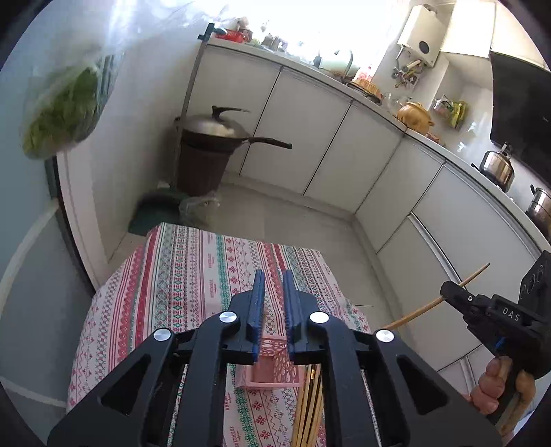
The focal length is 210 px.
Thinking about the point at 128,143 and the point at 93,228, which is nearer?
the point at 93,228

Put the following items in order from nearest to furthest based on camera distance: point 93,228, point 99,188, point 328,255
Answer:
point 93,228
point 99,188
point 328,255

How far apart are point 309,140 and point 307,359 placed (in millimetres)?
1124

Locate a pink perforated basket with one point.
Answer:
(276, 364)

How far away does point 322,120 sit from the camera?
0.991 m

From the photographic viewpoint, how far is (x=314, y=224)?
1.261 meters

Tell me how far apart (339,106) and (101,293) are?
1.190 meters

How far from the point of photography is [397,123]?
973 mm

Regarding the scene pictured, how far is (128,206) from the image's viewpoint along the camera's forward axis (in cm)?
64.9

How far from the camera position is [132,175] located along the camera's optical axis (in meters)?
0.609

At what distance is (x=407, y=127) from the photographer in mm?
973

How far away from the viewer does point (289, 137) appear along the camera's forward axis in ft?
3.427

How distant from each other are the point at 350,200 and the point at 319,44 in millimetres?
1199

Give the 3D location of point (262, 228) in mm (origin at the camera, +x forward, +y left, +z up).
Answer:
(1041, 65, -19)

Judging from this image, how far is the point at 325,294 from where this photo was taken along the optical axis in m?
0.491

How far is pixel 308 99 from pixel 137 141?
2.626 ft

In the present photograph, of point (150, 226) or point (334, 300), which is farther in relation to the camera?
point (150, 226)

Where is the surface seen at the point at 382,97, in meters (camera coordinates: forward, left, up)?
(1.250, -0.809, 0.966)

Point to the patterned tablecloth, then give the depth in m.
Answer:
(193, 275), 0.397 m

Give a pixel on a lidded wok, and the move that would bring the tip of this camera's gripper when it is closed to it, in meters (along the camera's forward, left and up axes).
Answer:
(220, 132), offset (0.605, 0.207, 0.385)
